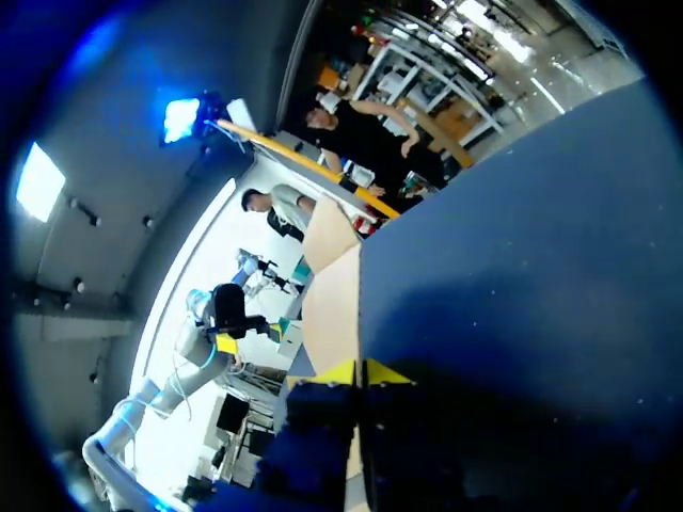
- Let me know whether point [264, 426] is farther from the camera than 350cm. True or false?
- False
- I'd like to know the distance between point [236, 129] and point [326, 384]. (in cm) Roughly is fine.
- 108cm
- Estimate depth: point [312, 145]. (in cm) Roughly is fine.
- 338cm
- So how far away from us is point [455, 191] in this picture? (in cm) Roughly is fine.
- 35cm
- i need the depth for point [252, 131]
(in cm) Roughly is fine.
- 77cm
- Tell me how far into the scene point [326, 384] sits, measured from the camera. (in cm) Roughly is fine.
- 8cm
